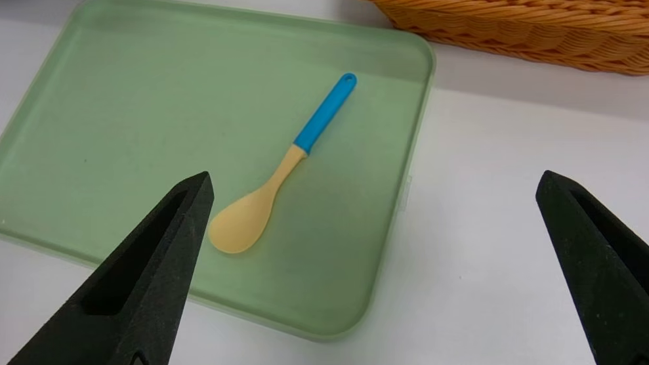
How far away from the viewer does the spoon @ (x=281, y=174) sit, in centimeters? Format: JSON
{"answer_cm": 35.0}
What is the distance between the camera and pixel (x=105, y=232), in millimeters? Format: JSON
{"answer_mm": 367}
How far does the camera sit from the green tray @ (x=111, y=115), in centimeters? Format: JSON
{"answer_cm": 41.5}
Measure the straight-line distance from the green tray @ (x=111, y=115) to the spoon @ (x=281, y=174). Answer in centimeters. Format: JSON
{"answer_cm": 19.0}
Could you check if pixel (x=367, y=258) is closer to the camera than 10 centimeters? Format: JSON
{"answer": false}
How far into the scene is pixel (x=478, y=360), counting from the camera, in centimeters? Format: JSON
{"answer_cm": 27.9}
